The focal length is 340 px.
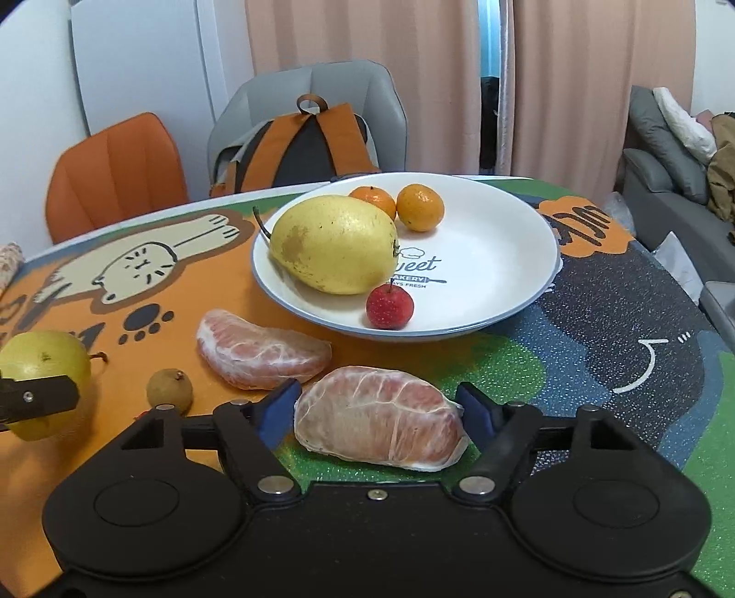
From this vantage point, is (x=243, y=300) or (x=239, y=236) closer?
(x=243, y=300)

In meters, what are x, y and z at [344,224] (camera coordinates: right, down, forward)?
(-0.018, -0.044, 0.184)

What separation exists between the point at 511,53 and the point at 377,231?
1458mm

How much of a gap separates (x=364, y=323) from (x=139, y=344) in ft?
0.555

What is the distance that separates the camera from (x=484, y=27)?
1.106 metres

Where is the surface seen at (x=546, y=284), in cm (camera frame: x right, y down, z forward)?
(8.9, -1.0, 16.5)

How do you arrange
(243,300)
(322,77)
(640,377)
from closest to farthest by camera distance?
(640,377) < (243,300) < (322,77)

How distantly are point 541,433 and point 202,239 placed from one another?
346mm

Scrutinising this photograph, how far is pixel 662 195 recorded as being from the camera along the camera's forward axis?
1198 mm

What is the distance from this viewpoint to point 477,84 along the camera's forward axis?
120.4cm

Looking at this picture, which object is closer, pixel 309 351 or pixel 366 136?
pixel 309 351

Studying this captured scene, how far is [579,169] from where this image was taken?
1456mm

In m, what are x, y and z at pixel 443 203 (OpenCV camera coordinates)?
(0.057, -0.087, 0.285)

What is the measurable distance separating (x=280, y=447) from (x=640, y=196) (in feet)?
6.346

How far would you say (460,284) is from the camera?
0.226 m

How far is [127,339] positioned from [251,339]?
0.130 meters

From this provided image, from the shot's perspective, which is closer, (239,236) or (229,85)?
(239,236)

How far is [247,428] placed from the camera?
77 mm

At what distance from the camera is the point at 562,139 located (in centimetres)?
134.6

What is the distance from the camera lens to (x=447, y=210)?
0.284 meters

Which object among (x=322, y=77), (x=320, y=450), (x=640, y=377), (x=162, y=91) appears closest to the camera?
(x=320, y=450)

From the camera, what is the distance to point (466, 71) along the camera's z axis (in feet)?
3.793

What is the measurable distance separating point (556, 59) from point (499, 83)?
0.313 meters
